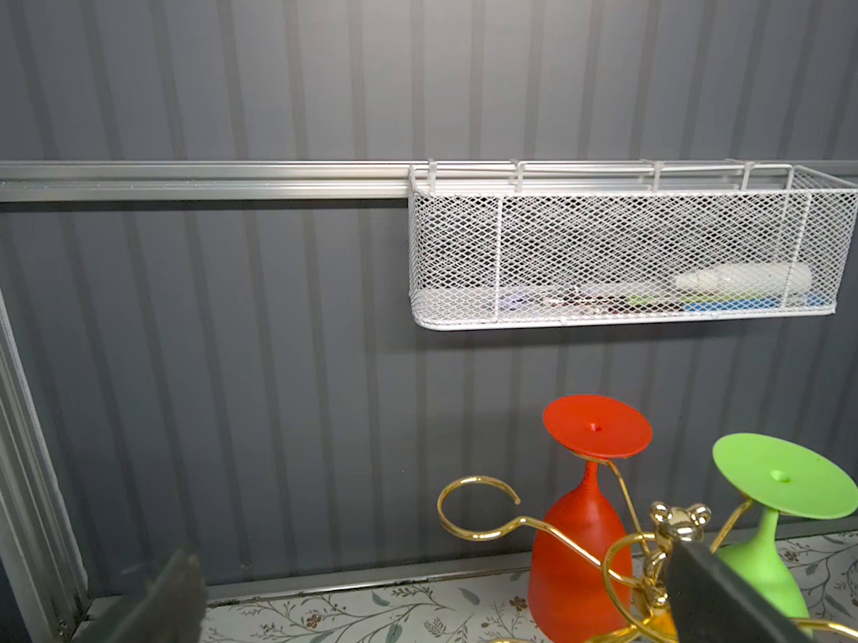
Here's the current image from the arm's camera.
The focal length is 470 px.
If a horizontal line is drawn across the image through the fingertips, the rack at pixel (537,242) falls above it.
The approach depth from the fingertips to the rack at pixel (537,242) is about 29.8cm.
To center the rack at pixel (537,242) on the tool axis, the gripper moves 8.5cm to the right and 4.4cm down.
